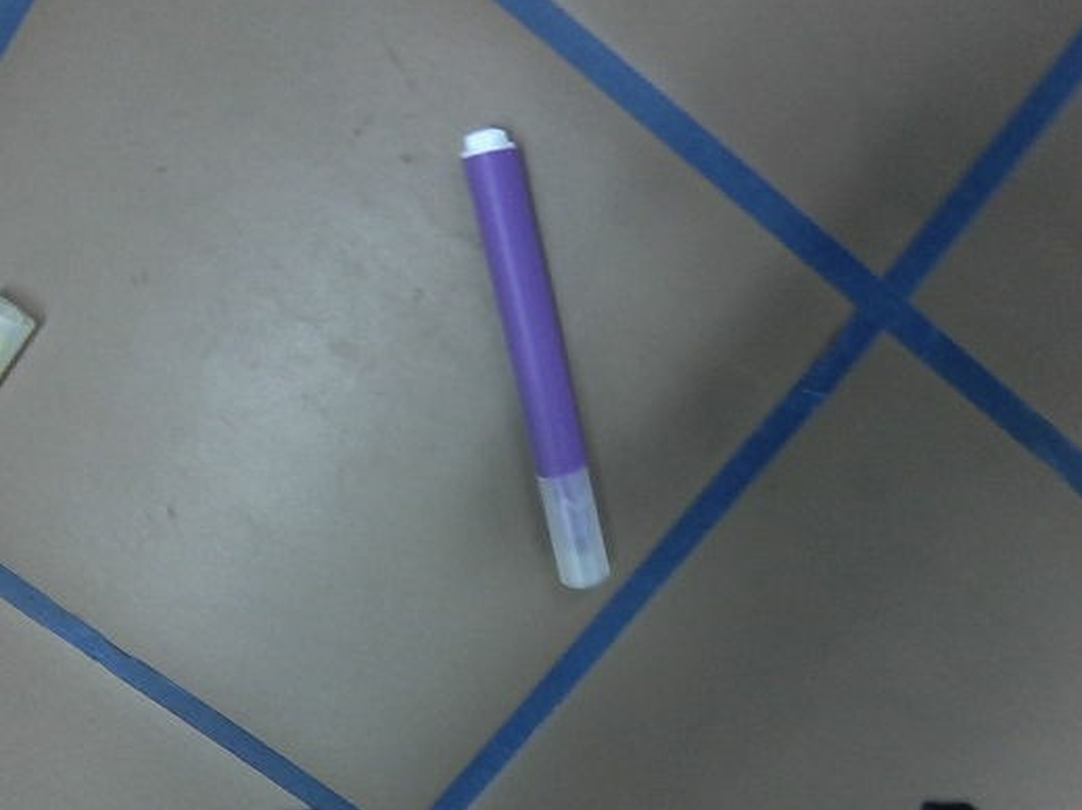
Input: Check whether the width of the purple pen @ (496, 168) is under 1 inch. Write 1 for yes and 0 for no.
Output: 1
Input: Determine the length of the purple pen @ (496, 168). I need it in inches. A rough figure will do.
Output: 5
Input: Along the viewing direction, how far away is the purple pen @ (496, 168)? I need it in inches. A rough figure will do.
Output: 10
